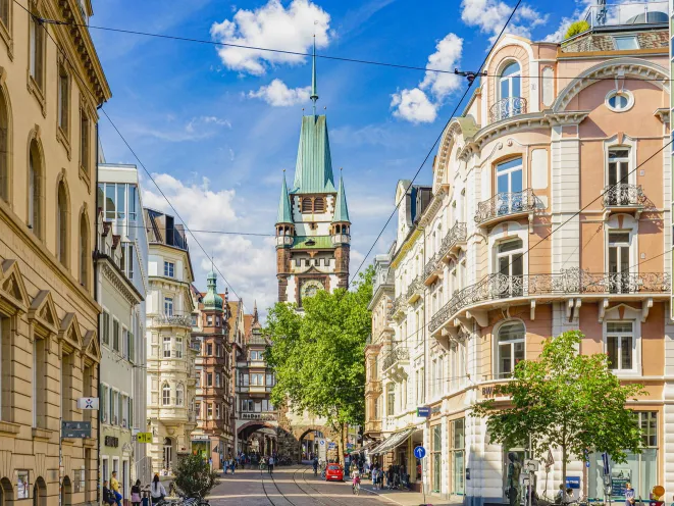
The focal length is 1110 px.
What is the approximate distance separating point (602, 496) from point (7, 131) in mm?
24839

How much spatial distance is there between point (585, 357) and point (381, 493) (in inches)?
1011

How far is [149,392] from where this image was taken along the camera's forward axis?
7384 centimetres

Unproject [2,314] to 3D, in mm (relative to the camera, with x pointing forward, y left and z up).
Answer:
(20464, 6220, -1148)

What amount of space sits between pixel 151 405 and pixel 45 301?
50816 millimetres

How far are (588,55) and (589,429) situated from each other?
13.5 metres

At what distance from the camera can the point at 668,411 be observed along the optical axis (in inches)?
1464

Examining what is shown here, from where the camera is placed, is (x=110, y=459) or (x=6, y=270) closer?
(x=6, y=270)

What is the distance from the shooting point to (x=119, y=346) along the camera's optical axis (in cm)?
4125

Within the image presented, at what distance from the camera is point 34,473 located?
23.0 m

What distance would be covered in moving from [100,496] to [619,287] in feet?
59.7

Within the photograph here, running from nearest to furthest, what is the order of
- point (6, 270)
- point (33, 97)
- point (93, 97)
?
point (6, 270) < point (33, 97) < point (93, 97)

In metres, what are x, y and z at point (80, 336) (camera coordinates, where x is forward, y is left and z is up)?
(28.63, 6.67, -2.16)

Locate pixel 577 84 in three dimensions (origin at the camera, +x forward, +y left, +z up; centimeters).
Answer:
(3806, -822, 576)

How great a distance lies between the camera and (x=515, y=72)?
129 ft

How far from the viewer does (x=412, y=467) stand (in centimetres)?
6021

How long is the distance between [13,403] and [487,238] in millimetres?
22547

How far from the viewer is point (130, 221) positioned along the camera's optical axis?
50.8 m

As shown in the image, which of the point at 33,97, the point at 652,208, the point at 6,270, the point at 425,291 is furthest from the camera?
the point at 425,291

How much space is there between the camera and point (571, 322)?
37862 mm

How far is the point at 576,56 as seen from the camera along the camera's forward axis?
3831cm

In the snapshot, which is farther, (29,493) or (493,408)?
(493,408)

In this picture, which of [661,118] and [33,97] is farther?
[661,118]
